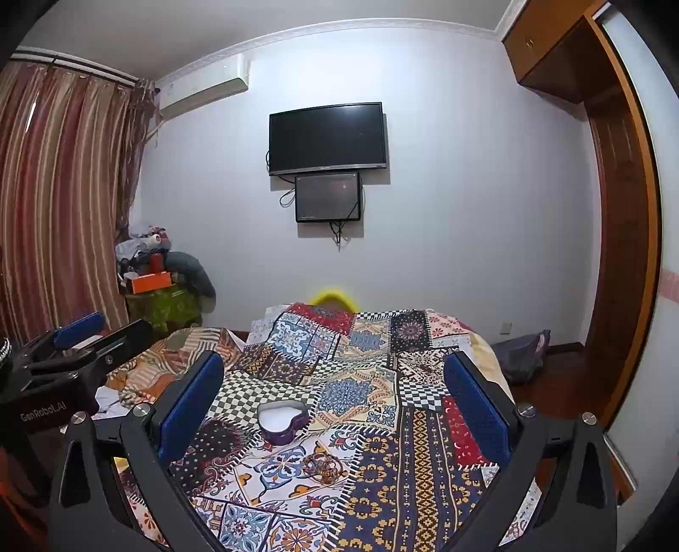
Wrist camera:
In camera coordinates, the spot at pixel <526, 175> has a depth of 4 feet.
The segment joining the spot at pixel <322, 189> and the spot at pixel <214, 469> has a length of 5 feet.
The estimated depth of the spot at pixel <214, 469> from the camera is 1 foot.
As for the spot at pixel <214, 384> and the spot at pixel <488, 308>, the farther away is the spot at pixel <488, 308>.
